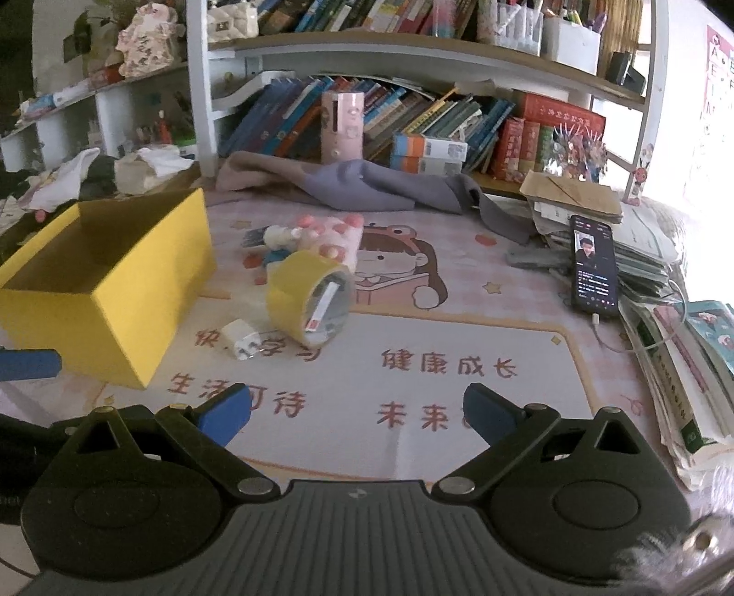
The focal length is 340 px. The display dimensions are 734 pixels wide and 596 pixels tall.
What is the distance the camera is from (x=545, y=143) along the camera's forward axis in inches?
25.26

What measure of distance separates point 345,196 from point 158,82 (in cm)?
84.9

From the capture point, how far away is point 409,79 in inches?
27.40

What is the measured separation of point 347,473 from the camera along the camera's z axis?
0.238m

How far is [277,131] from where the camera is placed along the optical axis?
691mm

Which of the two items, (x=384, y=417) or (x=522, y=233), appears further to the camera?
(x=522, y=233)

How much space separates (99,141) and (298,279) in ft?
3.230

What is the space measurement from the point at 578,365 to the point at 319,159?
0.648 metres

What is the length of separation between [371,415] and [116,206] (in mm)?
427

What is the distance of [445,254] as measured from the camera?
485mm

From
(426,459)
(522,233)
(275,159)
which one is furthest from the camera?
(275,159)

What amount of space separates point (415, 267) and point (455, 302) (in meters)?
0.082

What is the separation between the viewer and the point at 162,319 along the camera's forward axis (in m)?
0.313

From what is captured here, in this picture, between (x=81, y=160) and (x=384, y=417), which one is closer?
(x=384, y=417)

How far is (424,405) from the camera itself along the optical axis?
0.287m

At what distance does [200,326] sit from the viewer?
0.354 meters

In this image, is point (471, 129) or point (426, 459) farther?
point (471, 129)

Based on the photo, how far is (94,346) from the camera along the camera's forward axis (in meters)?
0.245

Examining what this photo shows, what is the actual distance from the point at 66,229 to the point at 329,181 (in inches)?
17.45

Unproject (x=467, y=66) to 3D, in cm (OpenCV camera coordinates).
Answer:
(27.1, -57.3, 64.4)

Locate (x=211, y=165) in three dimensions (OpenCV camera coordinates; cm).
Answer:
(-32.0, -31.2, 67.6)

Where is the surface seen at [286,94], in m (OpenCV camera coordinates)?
(-0.148, -0.462, 0.638)

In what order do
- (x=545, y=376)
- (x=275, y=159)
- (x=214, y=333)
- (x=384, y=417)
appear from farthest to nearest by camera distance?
(x=275, y=159), (x=214, y=333), (x=545, y=376), (x=384, y=417)
